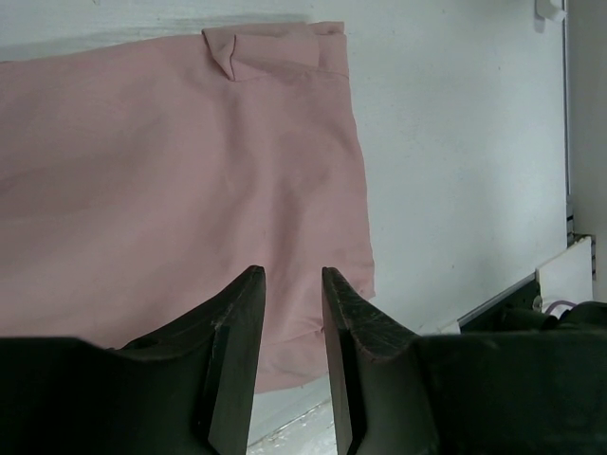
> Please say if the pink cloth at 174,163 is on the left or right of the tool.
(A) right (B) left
(B) left
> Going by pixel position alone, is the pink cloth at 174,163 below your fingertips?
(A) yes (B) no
(B) no
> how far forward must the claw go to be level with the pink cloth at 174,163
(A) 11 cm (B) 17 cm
(A) 11 cm
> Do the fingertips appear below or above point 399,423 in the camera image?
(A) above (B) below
(A) above
